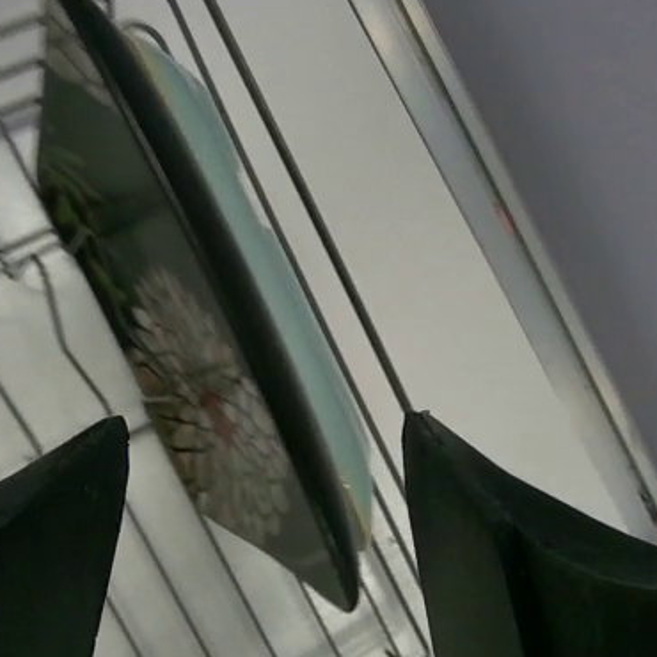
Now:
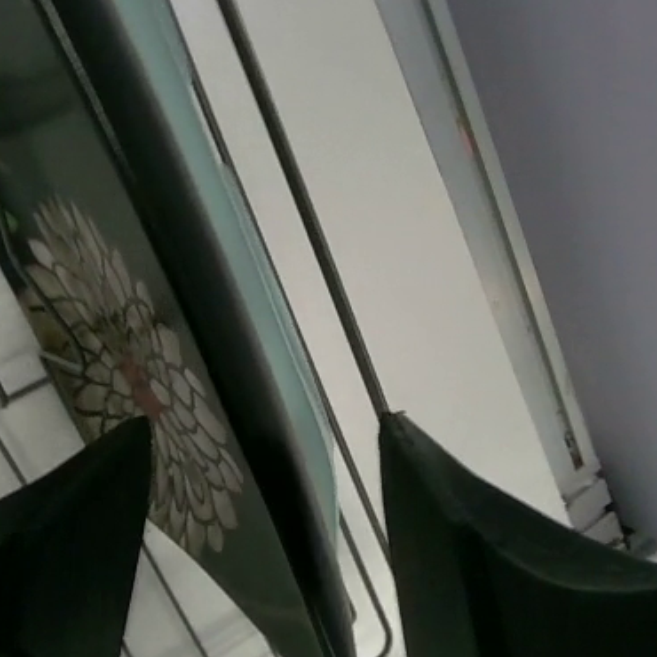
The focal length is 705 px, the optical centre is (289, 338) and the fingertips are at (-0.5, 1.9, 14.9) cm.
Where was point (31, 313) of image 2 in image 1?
[136, 368]
